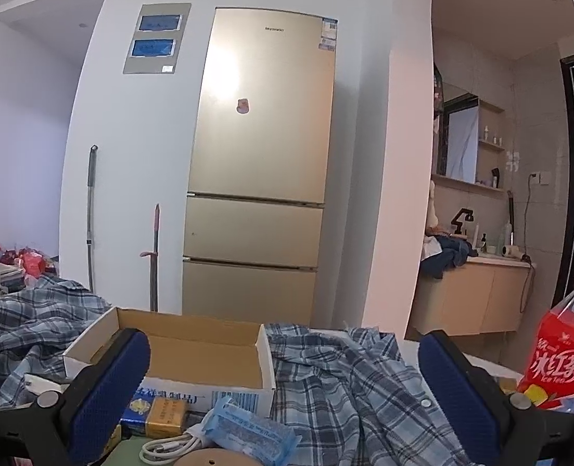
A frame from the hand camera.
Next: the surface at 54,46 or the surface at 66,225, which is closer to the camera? The surface at 66,225.
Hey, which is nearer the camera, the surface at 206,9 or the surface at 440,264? The surface at 440,264.
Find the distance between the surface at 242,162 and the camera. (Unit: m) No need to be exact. About 1.2 metres.
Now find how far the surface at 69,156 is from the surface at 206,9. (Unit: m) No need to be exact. About 1.2 metres.
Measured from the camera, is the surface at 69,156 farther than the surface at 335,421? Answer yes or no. Yes.
